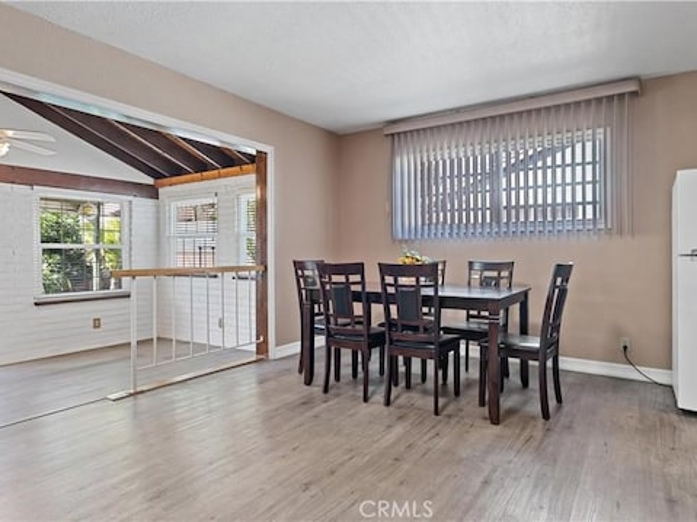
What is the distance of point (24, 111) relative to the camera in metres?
5.26

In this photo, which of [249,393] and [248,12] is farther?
[249,393]

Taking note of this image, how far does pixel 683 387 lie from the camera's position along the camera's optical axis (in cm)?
279

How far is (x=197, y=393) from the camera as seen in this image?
3.63m

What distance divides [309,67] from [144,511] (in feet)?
10.4

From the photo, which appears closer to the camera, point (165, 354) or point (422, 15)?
point (422, 15)

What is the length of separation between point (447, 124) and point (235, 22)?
2437mm

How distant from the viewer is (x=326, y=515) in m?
1.86

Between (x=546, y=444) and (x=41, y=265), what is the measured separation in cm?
559

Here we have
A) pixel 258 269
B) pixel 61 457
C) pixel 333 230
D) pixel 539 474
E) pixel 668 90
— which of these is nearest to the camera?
pixel 539 474

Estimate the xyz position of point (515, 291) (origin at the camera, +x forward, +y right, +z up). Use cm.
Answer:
(320, 123, -22)

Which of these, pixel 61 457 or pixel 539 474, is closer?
pixel 539 474

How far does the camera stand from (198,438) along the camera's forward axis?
2711 millimetres

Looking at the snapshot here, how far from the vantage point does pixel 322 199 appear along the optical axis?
17.9 ft

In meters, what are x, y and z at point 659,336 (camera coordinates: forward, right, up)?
(3.62, 2.65, -0.64)

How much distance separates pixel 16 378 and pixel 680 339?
17.9 feet

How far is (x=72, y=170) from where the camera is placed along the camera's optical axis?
5.65m

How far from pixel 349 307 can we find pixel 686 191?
7.99 feet

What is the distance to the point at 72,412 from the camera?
3287 millimetres

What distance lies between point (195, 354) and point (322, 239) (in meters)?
1.91

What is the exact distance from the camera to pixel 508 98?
4.19 metres

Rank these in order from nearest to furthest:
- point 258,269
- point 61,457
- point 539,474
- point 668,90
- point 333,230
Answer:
1. point 539,474
2. point 61,457
3. point 668,90
4. point 258,269
5. point 333,230

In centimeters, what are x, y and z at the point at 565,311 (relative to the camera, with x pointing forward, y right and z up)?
(408, 205, -48)
